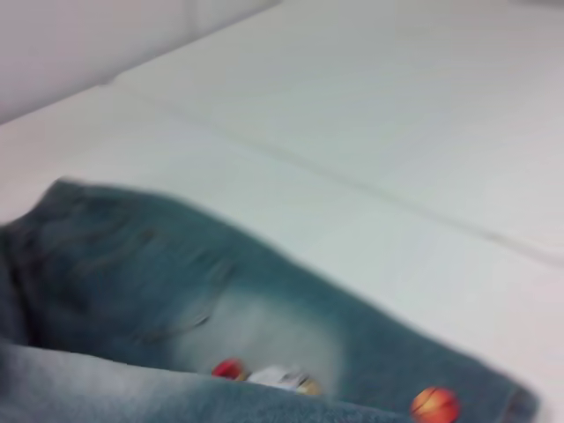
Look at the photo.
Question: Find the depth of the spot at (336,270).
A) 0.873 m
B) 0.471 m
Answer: B

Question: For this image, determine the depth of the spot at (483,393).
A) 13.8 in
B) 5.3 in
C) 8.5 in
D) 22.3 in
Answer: A

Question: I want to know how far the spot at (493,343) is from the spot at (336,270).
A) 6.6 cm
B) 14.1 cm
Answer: B

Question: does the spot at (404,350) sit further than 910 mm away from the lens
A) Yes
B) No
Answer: B

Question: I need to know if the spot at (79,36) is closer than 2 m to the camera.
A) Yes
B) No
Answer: A

